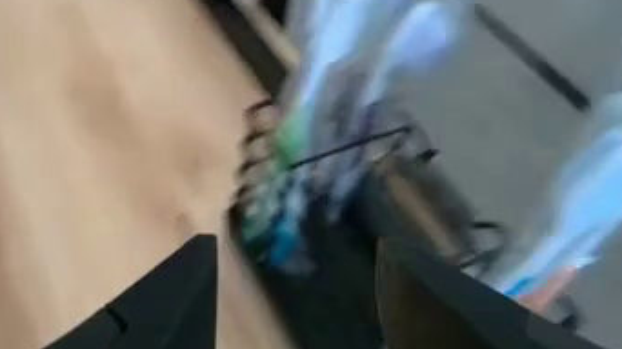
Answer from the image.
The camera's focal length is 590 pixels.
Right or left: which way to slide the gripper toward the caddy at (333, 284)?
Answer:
Right
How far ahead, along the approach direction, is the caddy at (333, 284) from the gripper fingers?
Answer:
18.3 cm
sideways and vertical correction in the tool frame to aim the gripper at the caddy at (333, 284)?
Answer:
3.9 cm right; 12.3 cm down
